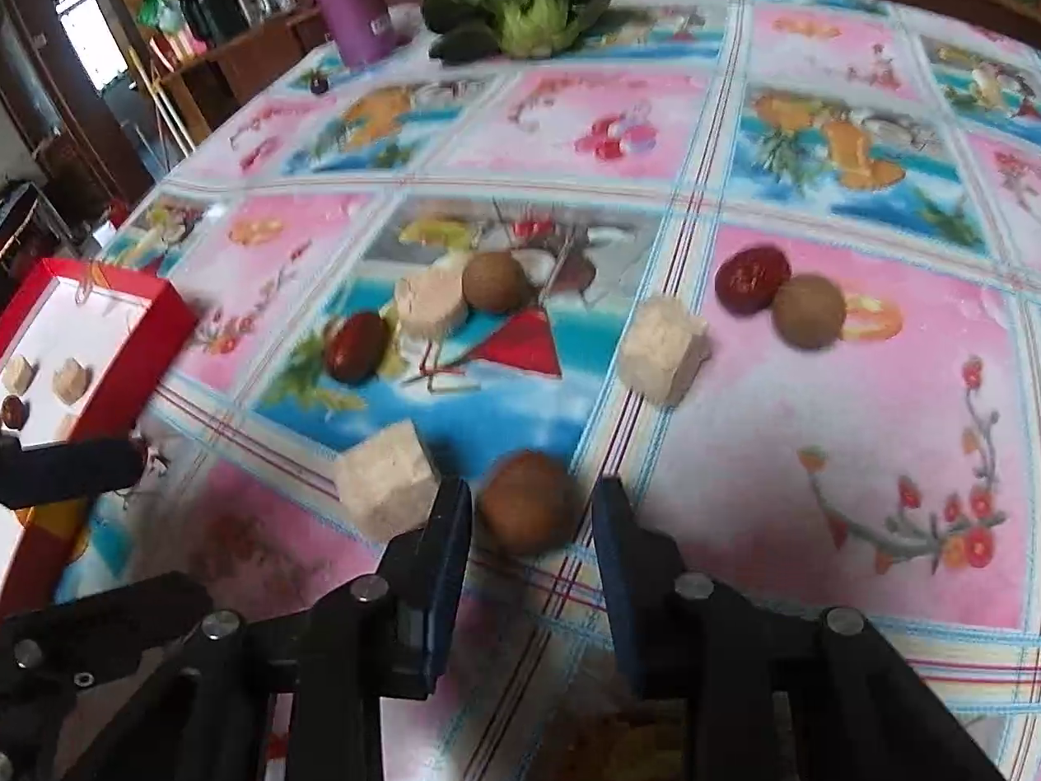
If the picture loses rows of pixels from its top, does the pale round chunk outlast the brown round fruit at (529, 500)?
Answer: no
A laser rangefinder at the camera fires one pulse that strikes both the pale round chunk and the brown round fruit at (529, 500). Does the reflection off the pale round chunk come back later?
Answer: yes
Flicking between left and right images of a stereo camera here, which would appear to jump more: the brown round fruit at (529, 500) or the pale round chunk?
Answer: the brown round fruit
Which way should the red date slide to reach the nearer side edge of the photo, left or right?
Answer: left
